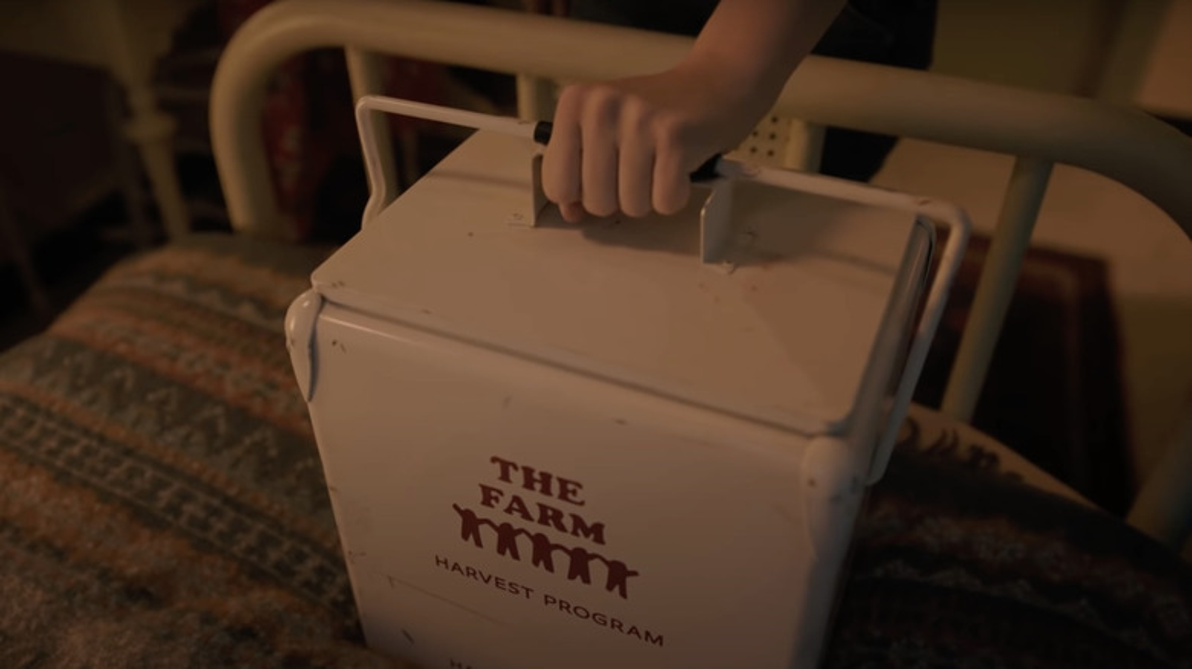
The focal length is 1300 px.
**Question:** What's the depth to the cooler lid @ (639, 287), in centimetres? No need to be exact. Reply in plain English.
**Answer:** The cooler lid @ (639, 287) lies at roughly 68 centimetres from the camera.

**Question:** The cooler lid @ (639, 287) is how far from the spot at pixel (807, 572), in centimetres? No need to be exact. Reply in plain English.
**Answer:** The direct distance between the spot at pixel (807, 572) and the cooler lid @ (639, 287) works out to 17 centimetres.

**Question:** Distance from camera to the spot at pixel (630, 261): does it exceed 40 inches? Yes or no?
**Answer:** no

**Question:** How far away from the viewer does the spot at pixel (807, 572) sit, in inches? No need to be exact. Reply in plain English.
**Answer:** In camera coordinates, the spot at pixel (807, 572) has a depth of 25 inches.

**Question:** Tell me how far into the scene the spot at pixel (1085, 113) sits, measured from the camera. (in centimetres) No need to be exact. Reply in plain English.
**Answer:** The estimated depth of the spot at pixel (1085, 113) from the camera is 78 centimetres.

